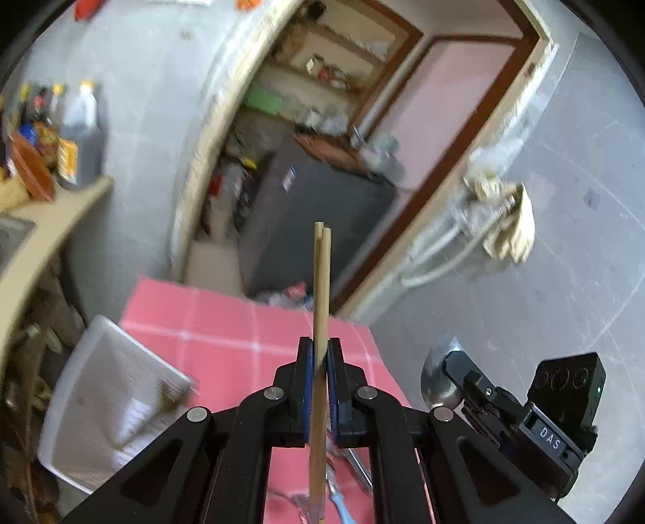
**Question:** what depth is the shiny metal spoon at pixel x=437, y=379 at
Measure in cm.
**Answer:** about 14.1 centimeters

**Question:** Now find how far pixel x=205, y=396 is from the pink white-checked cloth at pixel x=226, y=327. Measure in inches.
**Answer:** about 4.3 inches

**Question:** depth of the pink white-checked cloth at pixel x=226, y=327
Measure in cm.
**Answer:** about 34.1 centimeters

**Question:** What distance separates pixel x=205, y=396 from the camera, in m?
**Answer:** about 0.267 meters

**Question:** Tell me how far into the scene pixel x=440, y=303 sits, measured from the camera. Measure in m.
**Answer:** about 0.807 meters

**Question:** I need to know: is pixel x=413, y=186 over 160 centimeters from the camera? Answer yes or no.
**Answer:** no

